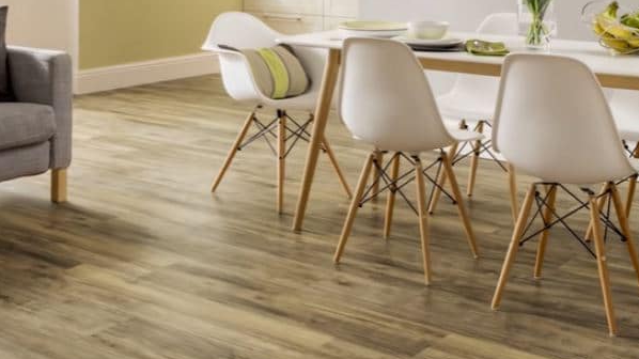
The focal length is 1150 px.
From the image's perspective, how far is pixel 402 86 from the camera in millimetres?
3817

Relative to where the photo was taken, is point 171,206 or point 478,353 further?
point 171,206

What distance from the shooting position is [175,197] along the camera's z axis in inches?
197

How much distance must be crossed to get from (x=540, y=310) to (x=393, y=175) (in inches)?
39.8

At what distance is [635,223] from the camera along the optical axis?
4.72 meters

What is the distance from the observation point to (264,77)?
4850 millimetres

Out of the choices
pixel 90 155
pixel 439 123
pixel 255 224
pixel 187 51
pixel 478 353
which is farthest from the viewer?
pixel 187 51

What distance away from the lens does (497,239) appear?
4.44m

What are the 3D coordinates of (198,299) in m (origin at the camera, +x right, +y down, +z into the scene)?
(-0.39, 0.38, 3.66)

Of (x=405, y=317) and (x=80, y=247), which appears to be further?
(x=80, y=247)

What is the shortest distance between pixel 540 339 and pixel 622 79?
92 cm

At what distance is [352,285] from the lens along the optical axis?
12.6 feet

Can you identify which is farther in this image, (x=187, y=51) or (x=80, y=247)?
(x=187, y=51)

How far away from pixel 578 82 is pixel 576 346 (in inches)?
29.8

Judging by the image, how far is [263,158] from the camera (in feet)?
19.1

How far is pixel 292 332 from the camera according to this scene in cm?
337

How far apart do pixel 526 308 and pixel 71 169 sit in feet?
8.71

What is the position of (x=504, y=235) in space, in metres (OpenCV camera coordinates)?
(0.72, 0.22, 4.50)

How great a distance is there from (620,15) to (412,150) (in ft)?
2.98

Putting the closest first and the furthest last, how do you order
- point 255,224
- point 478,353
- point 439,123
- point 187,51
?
point 478,353 < point 439,123 < point 255,224 < point 187,51

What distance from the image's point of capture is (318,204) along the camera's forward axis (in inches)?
194

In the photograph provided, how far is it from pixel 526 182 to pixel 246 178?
131cm

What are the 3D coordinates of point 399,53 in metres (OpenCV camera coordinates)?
(0.26, -0.41, 3.77)
